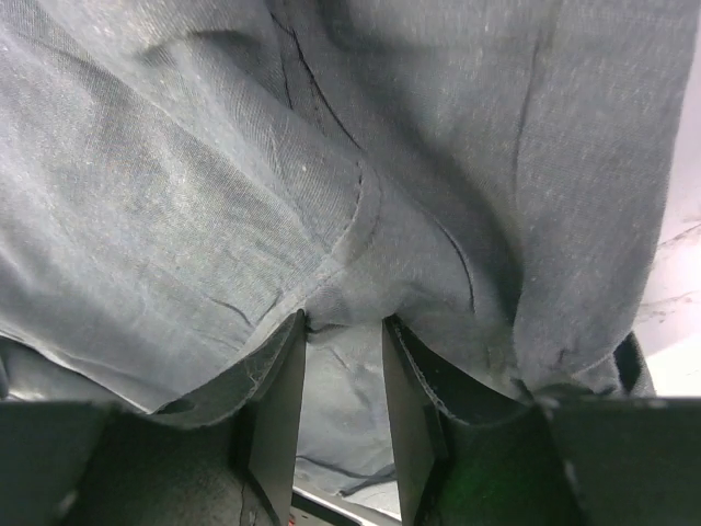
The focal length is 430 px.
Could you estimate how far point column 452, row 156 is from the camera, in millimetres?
That's 114 mm.
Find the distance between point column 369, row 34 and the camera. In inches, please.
About 4.0 in.
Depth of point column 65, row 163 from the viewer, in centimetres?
That's 15.2 cm.
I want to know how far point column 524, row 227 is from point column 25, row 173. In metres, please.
Estimated: 0.177 m.
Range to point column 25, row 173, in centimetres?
That's 16.0 cm.
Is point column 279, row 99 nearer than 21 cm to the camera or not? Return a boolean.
true
